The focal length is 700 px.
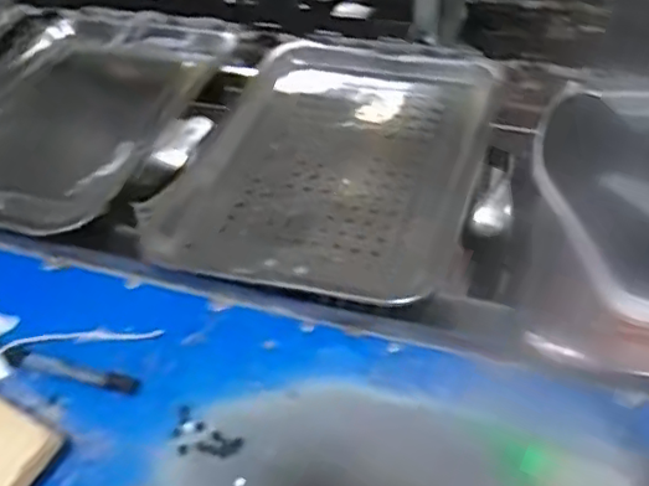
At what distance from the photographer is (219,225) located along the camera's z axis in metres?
0.616

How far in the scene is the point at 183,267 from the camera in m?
0.607

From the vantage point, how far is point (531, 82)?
2.335ft

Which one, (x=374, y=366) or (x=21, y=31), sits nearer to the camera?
(x=374, y=366)

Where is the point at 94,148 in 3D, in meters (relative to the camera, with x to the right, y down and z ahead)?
(-0.305, -0.126, 0.933)

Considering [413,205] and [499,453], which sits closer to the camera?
[499,453]

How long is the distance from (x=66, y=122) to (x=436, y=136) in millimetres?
490

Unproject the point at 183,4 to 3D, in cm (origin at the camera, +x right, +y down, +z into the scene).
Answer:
(-20.8, -35.1, 102.8)

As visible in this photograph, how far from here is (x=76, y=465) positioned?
0.518 metres

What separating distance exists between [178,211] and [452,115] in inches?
11.26

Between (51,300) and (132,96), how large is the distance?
388 mm

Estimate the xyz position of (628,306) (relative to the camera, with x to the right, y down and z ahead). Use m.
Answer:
(0.217, 0.046, 0.489)

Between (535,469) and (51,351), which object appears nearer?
(535,469)

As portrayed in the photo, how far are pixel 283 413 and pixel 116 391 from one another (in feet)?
0.451

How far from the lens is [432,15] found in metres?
0.797

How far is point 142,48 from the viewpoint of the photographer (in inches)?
33.28

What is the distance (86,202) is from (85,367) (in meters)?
0.162

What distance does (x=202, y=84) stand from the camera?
77.2 centimetres

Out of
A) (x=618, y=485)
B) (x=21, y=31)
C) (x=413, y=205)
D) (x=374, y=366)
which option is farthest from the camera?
(x=21, y=31)

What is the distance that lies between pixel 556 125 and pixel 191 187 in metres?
0.342

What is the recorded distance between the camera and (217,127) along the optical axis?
72.4 cm

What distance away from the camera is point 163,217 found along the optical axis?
63.4 centimetres

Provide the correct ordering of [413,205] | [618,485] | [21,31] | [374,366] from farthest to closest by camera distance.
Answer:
[21,31], [413,205], [374,366], [618,485]
